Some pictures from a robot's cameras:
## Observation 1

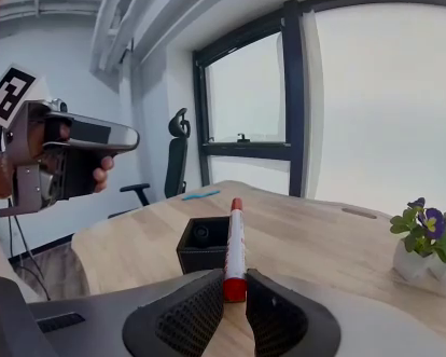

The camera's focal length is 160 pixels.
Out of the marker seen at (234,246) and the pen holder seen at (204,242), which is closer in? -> the marker
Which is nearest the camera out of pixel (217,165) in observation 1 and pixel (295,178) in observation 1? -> pixel (295,178) in observation 1
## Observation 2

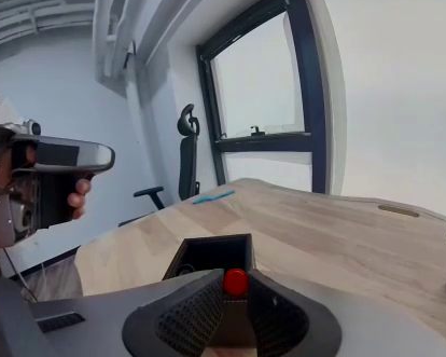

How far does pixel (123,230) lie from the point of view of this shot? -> 506 mm
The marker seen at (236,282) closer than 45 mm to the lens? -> nope
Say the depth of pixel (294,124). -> 871 mm
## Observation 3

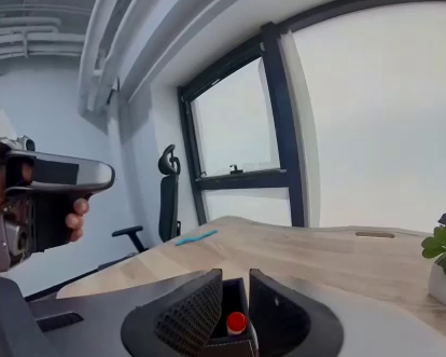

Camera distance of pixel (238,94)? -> 1041 mm
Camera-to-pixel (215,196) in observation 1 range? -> 709 mm
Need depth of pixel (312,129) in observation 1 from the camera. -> 824 mm
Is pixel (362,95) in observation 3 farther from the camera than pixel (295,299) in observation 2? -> yep
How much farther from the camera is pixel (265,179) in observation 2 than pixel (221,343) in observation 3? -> 1024 mm
